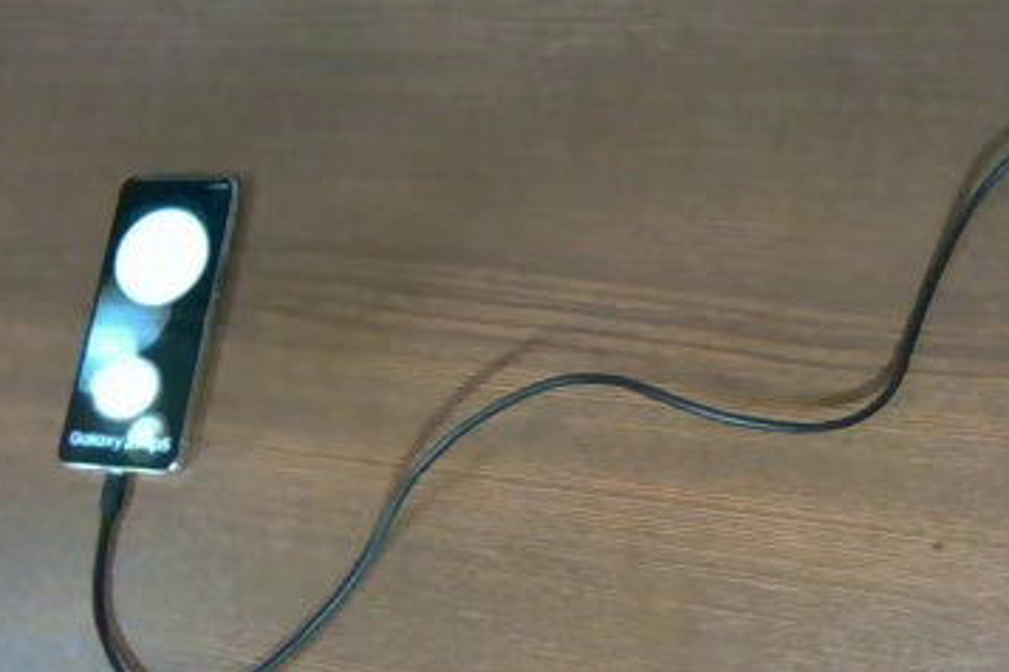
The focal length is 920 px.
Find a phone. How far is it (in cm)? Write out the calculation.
Position in the image: (148, 337)
Edges: (118, 469), (181, 177)
Size in pixels = sqrt((181 - 118)^2 + (469 - 177)^2) = 299 px
True size ≈ 16.5 cm
Depth = focal length * true size / size in pixels = 920 * 16.5 / 299 = 50.8 cm
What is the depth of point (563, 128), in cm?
47.6
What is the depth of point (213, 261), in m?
0.486
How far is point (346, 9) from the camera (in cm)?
52.0
